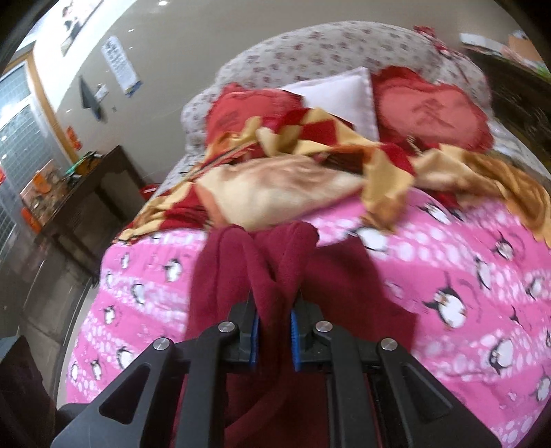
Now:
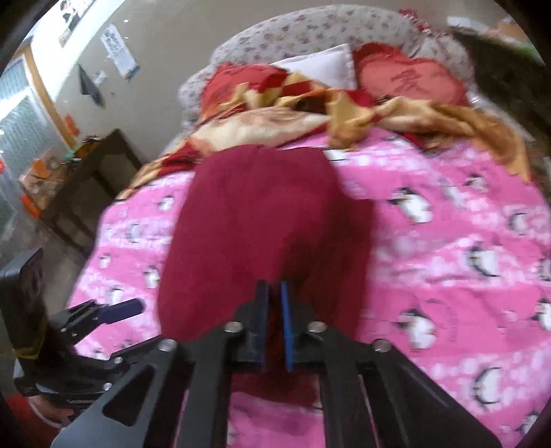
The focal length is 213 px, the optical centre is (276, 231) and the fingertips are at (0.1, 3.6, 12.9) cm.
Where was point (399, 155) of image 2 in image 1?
[441, 242]
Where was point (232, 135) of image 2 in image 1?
[250, 201]
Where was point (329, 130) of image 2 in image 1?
[363, 199]
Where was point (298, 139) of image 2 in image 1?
[326, 207]
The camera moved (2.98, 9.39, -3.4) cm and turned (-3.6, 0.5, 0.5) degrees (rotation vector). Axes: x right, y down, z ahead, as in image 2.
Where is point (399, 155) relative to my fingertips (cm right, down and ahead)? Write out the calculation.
In image 1: (441, 242)
Lens distortion: too large to triangulate
Estimated depth: about 22.0 cm
Right of the camera: about 15.5 cm
Down from the camera: about -9.5 cm
From the fingertips = (right, down, depth) - fingertips = (15.5, -9.5, 22.0) - (0.1, 3.6, 12.9) = (15.4, -13.1, 9.1) cm
Between the fingers? no
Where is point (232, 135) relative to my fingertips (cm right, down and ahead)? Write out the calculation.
In image 1: (250, 201)
Lens distortion: too large to triangulate
Estimated depth: about 30.3 cm
Right of the camera: about -6.7 cm
Down from the camera: about -15.0 cm
From the fingertips = (right, down, depth) - fingertips = (-6.7, -15.0, 30.3) - (0.1, 3.6, 12.9) = (-6.8, -18.6, 17.4) cm
Between the fingers? no
